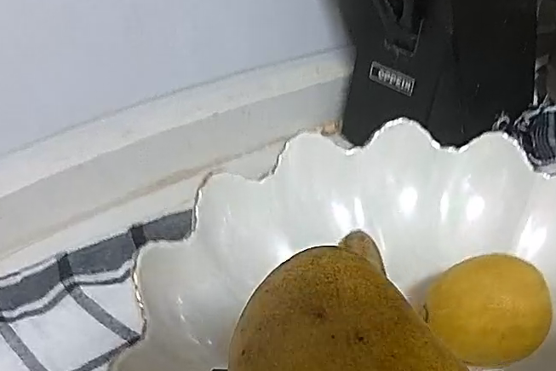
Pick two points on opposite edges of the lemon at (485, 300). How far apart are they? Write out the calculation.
True size: about 5.5 cm
Endpoints: (465, 260), (516, 361)
Size in pixels = sqrt((516 - 465)^2 + (361 - 260)^2) = 113 px
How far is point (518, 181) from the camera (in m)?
0.311
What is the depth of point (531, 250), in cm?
31.0
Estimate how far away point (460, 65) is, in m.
0.349
